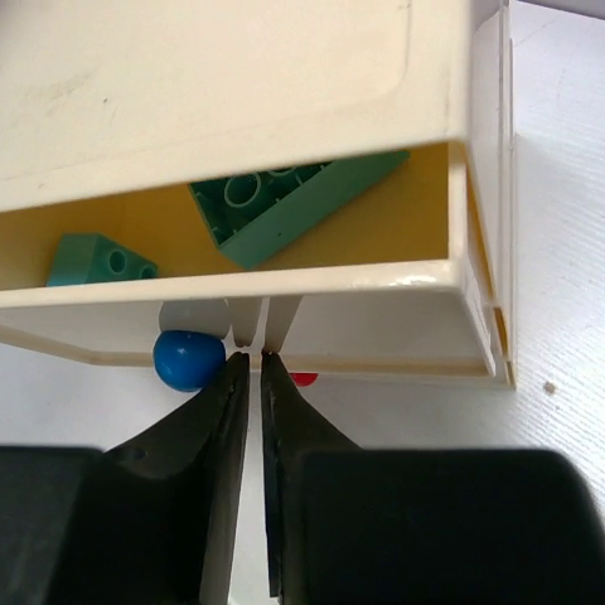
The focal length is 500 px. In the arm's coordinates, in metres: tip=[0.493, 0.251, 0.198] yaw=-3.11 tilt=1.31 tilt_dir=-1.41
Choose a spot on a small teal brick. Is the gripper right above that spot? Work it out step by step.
Small teal brick: pixel (87, 257)
Going straight down, the gripper lands at: (255, 364)
Offset right in the image: about -0.065 m
Offset up in the image: about 0.046 m
Image right, in the arm's axes = (cos(yaw), sin(yaw)) = (cos(-3.11), sin(-3.11)) = (-1.000, -0.032)
Image up, in the arm's axes = (-sin(yaw), cos(yaw)) = (0.032, -1.000)
Move = offset right * image right + offset up * image up = -0.065 * (-1.000, -0.032) + 0.046 * (0.032, -1.000) = (0.066, -0.044) m
New position = tip + move = (0.493, 0.251) + (0.066, -0.044) = (0.559, 0.207) m
Distance to move = sqrt(0.066^2 + (-0.044)^2) = 0.079 m
Lined up (within 0.02 m)? 0.079 >= 0.02, so no
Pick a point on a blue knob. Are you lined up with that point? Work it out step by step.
Blue knob: pixel (188, 358)
Going straight down, the gripper lands at: (255, 364)
Offset right in the image: about -0.013 m
Offset up in the image: about -0.001 m
Image right, in the arm's axes = (cos(yaw), sin(yaw)) = (cos(-3.11), sin(-3.11)) = (-1.000, -0.032)
Image up, in the arm's axes = (-sin(yaw), cos(yaw)) = (0.032, -1.000)
Move = offset right * image right + offset up * image up = -0.013 * (-1.000, -0.032) + (-0.001) * (0.032, -1.000) = (0.013, 0.001) m
New position = tip + move = (0.493, 0.251) + (0.013, 0.001) = (0.506, 0.252) m
Distance to move = sqrt(0.013^2 + 0.001^2) = 0.013 m
Lined up (within 0.02 m)? 0.013 < 0.02, so yes
